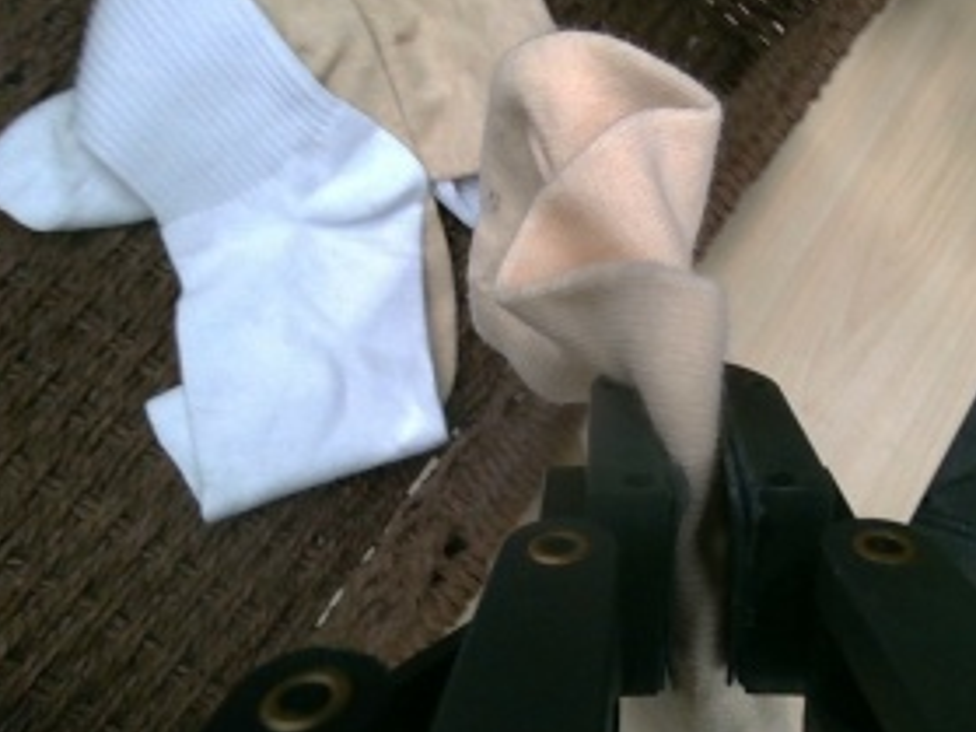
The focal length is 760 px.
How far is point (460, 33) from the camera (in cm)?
27.0
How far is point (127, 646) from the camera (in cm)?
24.4
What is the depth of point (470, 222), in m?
0.277
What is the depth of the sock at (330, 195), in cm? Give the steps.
True size ≈ 8.6 cm
Edge pixels: (165, 239), (422, 172)
Size in the image = √((422 − 165)² + (239 − 172)²) = 266 px
Depth = focal length × true size / size in the image = 760 × 8.6 / 266 = 24.6 cm
